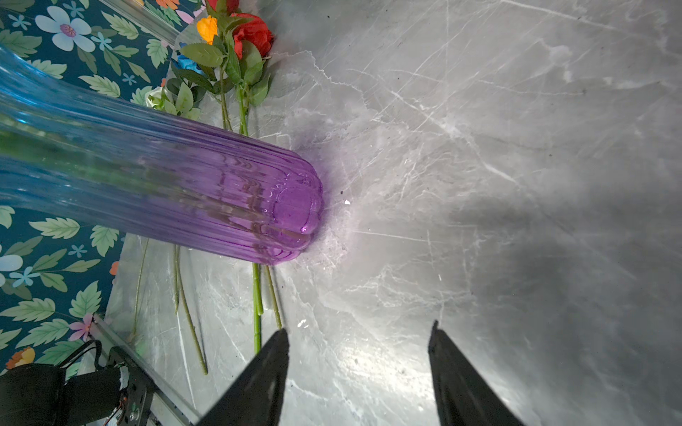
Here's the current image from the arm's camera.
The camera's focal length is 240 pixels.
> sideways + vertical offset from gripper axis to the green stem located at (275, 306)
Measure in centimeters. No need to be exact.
You'd move 8 cm left and 11 cm down.
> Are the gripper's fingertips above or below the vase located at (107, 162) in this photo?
The gripper's fingertips appear below the vase located at (107, 162) in the photo.
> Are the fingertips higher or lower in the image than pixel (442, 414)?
The fingertips are higher in the image.
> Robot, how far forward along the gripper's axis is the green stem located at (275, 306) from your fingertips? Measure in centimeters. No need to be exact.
About 11 cm, forward only.
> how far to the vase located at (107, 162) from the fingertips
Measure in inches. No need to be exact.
My estimate: 7 in.
